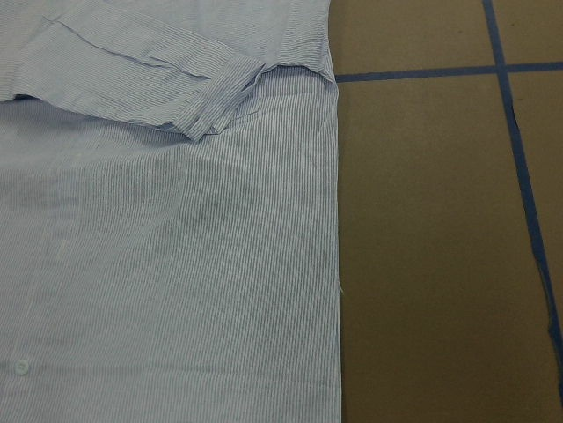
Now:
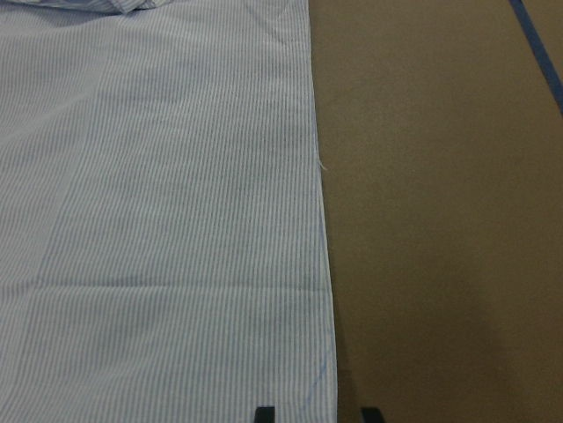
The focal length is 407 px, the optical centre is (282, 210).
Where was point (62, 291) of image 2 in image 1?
[165, 372]
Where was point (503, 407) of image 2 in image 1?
out of view
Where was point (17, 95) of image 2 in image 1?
[122, 213]
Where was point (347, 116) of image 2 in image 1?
[361, 239]
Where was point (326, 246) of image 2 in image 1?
[339, 351]
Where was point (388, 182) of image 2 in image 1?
[388, 300]
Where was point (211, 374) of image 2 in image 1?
out of view
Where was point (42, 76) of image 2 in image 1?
[139, 197]
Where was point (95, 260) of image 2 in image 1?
[185, 351]
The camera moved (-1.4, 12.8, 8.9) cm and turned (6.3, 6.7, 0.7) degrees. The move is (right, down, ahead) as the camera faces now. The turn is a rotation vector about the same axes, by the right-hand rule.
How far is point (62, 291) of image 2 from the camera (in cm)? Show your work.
Same point in image 1: (165, 372)
Lens distortion: small
With the camera's turn undone = (165, 372) rotated by (-6.3, -6.7, -0.7) degrees = (106, 437)
Parallax in y = 437 - 291 = 146 px
Pixels from centre = 437 - 210 = 227 px
Depth = (focal length * move down - pixels from centre * move ahead) / parallax = (407 * 12.8 - 227 * 8.9) / 146 = (5209.6 - 2020.3) / 146 = 3189.3 / 146 = 21.8 cm
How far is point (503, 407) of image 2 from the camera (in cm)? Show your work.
Same point in image 1: out of view, so can't triangulate
Depth ~ 18.6 cm
